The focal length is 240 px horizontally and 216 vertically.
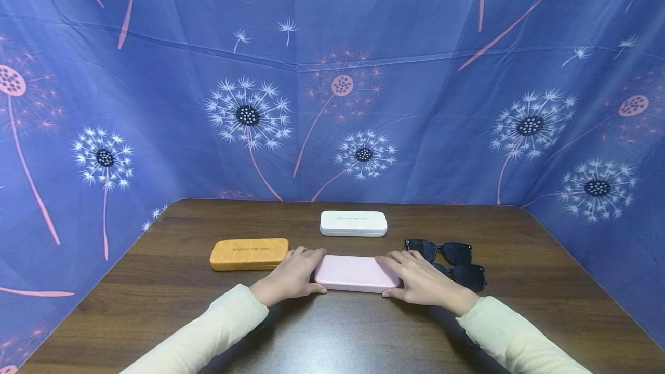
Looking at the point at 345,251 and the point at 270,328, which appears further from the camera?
the point at 345,251

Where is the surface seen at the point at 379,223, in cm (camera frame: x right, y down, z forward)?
(12.7, 9.7, 58.2)

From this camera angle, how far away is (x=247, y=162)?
1.983 feet

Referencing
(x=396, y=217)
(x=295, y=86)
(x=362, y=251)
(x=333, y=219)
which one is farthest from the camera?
(x=396, y=217)

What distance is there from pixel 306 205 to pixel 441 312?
421mm

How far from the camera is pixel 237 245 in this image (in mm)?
523

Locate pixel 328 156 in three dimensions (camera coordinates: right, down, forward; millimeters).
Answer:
(5, -83, 582)

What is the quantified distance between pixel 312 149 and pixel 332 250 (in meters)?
0.264

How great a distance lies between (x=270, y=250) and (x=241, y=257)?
6.0 centimetres

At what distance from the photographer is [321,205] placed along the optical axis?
704 millimetres

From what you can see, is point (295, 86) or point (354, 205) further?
point (354, 205)

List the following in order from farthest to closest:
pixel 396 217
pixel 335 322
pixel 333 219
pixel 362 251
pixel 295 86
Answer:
pixel 396 217 → pixel 333 219 → pixel 362 251 → pixel 295 86 → pixel 335 322

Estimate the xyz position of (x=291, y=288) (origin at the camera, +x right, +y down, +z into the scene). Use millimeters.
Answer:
(-54, 178, 381)

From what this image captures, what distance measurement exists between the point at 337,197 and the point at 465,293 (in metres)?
0.398

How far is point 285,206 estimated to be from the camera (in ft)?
2.276

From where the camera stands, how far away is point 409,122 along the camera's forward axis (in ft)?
1.722

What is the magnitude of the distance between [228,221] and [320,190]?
0.263 meters

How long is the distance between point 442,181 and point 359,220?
0.258 metres

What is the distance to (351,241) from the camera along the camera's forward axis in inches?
22.98

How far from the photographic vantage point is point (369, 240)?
1.914ft

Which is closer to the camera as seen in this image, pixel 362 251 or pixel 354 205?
pixel 362 251

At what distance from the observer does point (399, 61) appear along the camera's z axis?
44.1cm

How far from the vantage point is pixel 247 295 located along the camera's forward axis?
0.345 m
